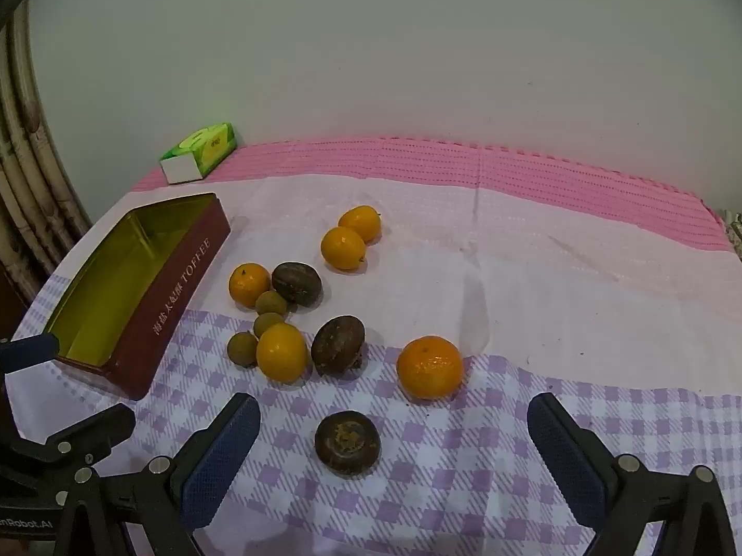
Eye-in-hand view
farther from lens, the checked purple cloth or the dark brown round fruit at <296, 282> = The dark brown round fruit
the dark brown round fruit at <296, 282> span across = 4 centimetres
